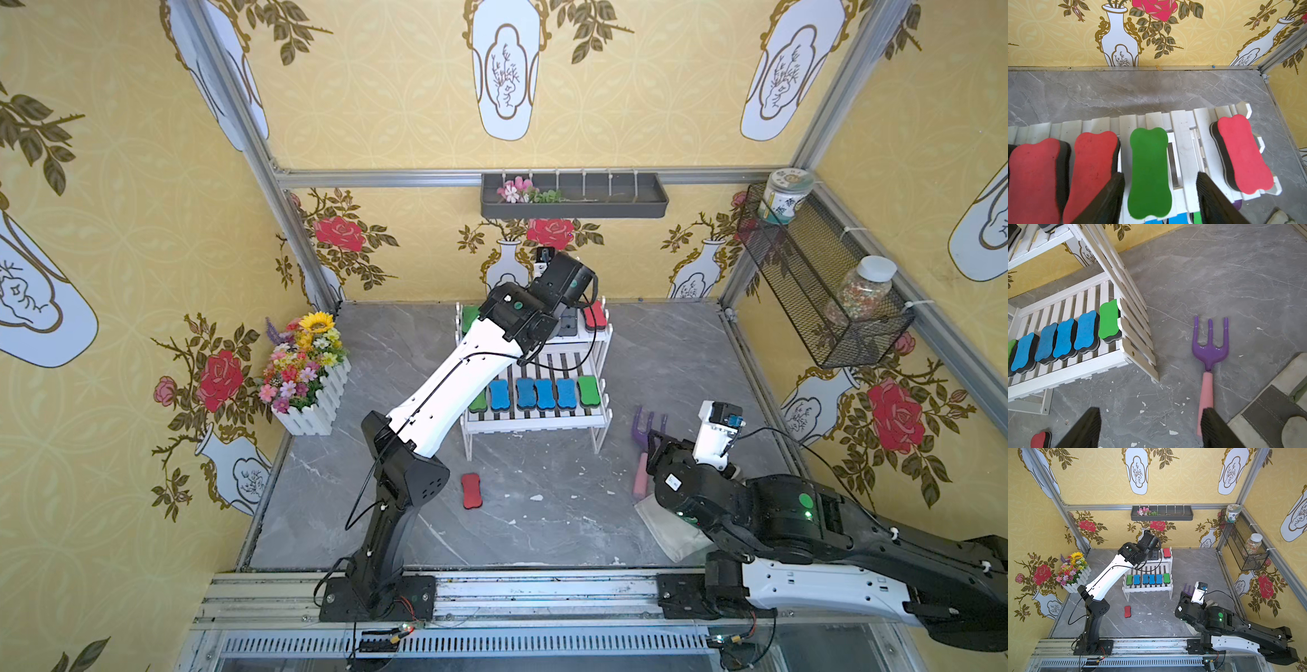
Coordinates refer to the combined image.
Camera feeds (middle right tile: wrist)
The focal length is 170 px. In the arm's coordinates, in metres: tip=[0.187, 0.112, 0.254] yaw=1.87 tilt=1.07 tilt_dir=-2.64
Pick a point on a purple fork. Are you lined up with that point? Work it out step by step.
Purple fork: pixel (1209, 345)
Spot straight below the gripper: (1196, 430)
Error right in the image: about 0.048 m
Error up in the image: about 0.142 m
Image right, in the arm's axes = (cos(yaw), sin(yaw)) = (cos(1.87), sin(1.87)) = (-0.295, 0.956)
Image up, in the arm's axes = (-sin(yaw), cos(yaw)) = (-0.956, -0.295)
Move = error right * image right + error up * image up = 0.048 * (-0.295, 0.956) + 0.142 * (-0.956, -0.295) = (-0.150, 0.004) m
New position = tip + move = (0.187, 0.112) + (-0.150, 0.004) = (0.037, 0.116) m
Distance to move = sqrt((-0.150)^2 + 0.004^2) = 0.150 m
Lined up (within 0.02 m)? 0.150 >= 0.02, so no
